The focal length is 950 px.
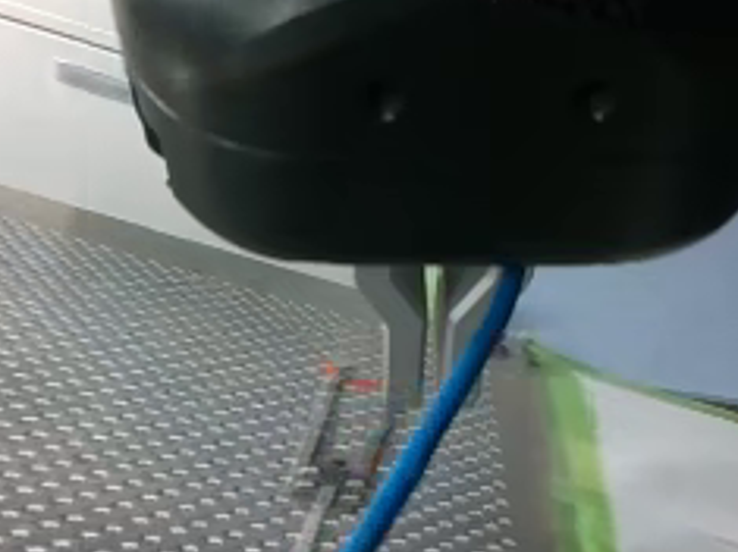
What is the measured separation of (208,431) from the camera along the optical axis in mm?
579

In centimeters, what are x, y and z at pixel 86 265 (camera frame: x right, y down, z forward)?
(-21.6, -0.8, 73.0)

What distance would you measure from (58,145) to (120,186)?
9.5cm

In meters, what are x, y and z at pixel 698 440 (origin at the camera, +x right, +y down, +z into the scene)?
(0.272, 0.136, 0.783)

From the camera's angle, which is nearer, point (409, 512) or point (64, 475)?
point (64, 475)

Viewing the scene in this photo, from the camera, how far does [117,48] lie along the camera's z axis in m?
1.23

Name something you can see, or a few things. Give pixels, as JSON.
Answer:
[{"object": "blue cable", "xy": [394, 493]}]

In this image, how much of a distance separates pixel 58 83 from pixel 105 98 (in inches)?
2.44

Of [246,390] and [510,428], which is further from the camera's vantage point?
[510,428]

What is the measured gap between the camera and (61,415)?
550mm

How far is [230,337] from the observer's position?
0.69 meters

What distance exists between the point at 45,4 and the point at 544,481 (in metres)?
0.93

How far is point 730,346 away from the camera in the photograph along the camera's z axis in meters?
0.94

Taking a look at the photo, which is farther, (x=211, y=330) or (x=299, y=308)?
(x=299, y=308)

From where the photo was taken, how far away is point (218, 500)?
1.707 feet

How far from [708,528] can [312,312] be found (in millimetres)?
340

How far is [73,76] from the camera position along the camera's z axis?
1.25 meters

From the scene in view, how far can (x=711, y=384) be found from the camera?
0.89 m
